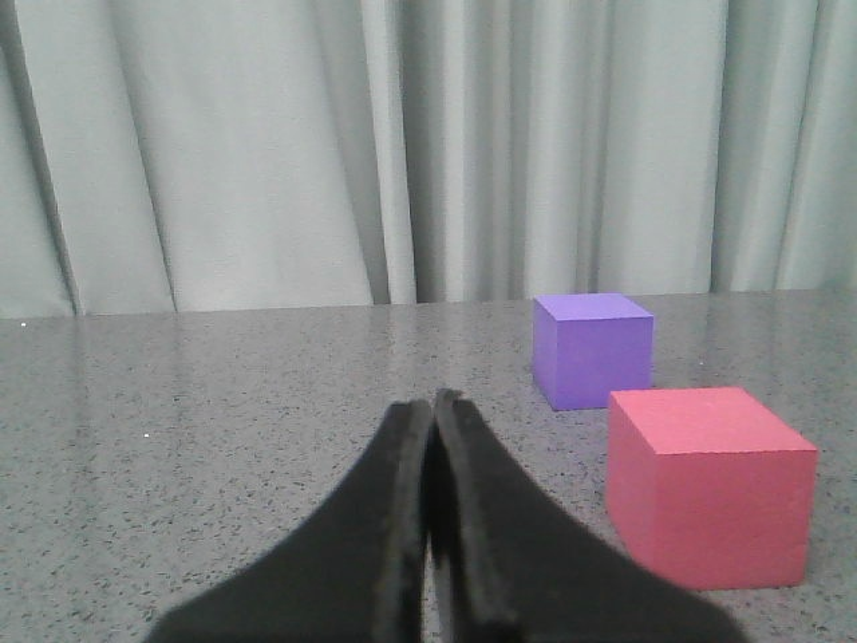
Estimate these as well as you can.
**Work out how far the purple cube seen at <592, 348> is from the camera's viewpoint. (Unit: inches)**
16.0 in

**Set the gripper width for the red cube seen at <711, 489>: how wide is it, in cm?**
8.4 cm

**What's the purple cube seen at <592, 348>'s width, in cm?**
8.0 cm

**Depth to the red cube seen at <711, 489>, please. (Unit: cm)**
24.5 cm

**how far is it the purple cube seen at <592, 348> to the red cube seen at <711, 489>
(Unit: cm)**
16.6 cm

